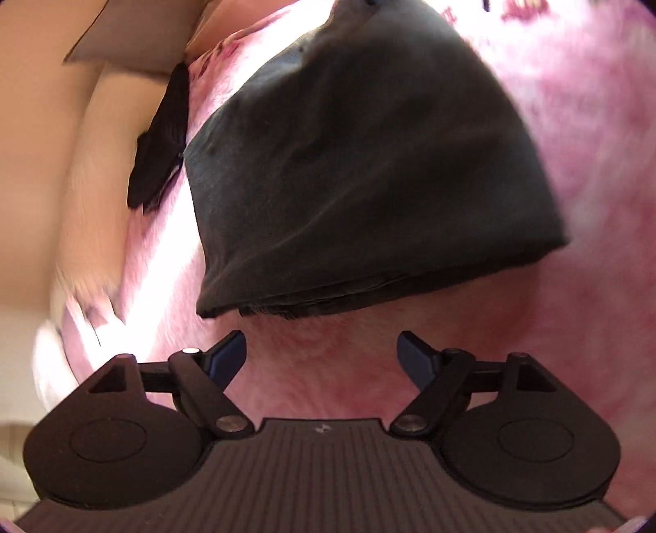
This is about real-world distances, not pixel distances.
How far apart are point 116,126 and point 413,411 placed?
3.400 feet

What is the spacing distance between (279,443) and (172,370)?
5.2 centimetres

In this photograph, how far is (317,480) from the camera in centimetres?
4.8

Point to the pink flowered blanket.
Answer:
(586, 135)

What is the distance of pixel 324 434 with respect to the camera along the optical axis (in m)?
0.061

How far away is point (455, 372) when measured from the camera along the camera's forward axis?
8.7 centimetres

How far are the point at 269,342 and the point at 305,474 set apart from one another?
0.260 meters

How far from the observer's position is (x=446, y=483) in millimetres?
45

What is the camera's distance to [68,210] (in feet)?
2.245

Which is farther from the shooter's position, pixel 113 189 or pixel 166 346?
pixel 113 189

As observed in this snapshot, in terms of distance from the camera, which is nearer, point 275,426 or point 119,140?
point 275,426

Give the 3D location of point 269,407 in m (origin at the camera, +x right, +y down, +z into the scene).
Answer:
(-0.056, 0.132, 0.292)

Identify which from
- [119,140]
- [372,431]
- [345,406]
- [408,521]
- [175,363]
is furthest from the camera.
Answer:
[119,140]

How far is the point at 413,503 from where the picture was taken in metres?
0.041

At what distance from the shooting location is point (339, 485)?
0.047 meters

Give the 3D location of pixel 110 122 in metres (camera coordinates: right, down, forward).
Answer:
(-0.655, -0.479, 0.672)

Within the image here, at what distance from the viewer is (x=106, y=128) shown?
672 mm

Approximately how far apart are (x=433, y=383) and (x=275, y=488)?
55 millimetres

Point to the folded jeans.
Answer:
(369,176)
